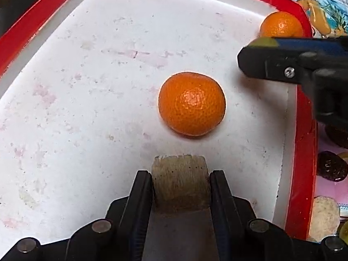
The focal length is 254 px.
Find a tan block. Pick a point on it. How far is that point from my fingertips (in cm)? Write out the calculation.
Where the fingertips would meet: at (179, 178), depth: about 13.1 cm
Tan block: at (179, 183), depth: about 11.0 cm
Forward = object depth - fingertip depth = 11.0 - 13.1 = -2.1 cm
Right of the fingertips: about 0.0 cm
Down from the fingertips: about -0.3 cm
Straight-line distance = sqrt(forward^2 + right^2 + down^2) = sqrt((-2.1)^2 + 0.0^2 + (-0.3)^2) = 2.1 cm
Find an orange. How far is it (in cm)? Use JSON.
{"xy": [192, 104], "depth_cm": 12.6}
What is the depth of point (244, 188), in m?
0.14
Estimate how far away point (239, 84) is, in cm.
17.5
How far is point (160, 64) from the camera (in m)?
0.17
